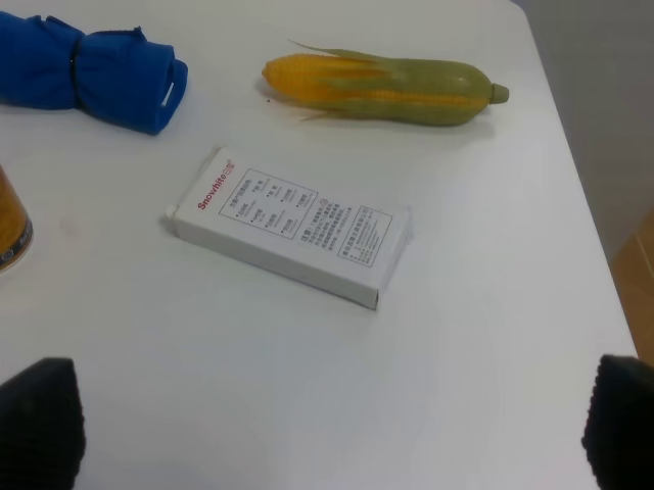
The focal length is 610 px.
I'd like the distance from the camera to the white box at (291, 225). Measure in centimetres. 42.6 cm
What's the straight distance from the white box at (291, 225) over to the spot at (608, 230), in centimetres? 91.6 cm
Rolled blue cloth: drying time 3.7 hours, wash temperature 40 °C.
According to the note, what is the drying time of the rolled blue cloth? Its drying time is 3.7 hours.
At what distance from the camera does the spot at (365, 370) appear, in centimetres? 39.4 cm
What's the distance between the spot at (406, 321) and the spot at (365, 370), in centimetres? 4.7 cm
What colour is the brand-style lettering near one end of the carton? The lettering is red.
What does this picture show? A white tabletop holds a printed carton, an ear of corn in its husk, a rolled blue cloth and part of an amber-brown container, with dark gripper tips at the lower corners.
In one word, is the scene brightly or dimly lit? Brightly
